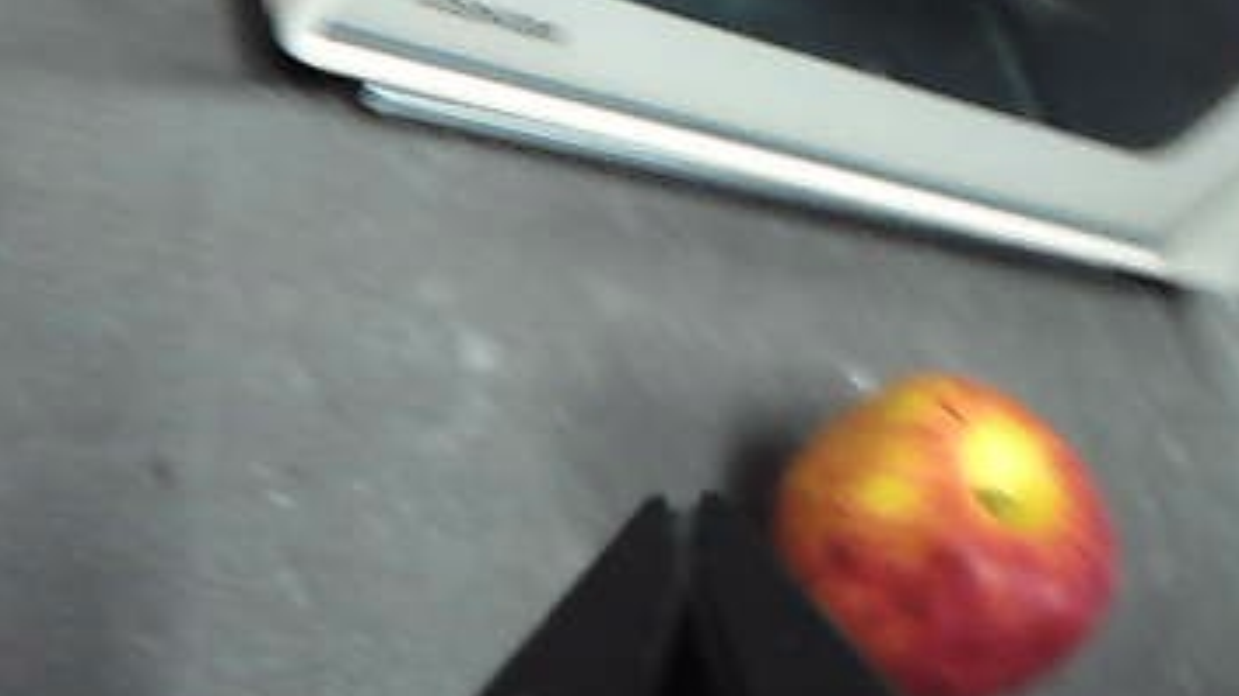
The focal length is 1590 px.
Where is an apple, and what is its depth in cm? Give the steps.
Pixel: (943, 533)
Edge pixels: (845, 412), (1061, 660)
Apparent span = √((1061 − 845)² + (660 − 412)²) = 329 px
Actual span ≈ 7.2 cm
Depth = focal length × actual span / apparent span = 1590 × 7.2 / 329 = 34.8 cm
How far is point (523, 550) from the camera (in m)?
0.355
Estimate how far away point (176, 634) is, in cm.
30.0
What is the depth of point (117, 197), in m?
0.356
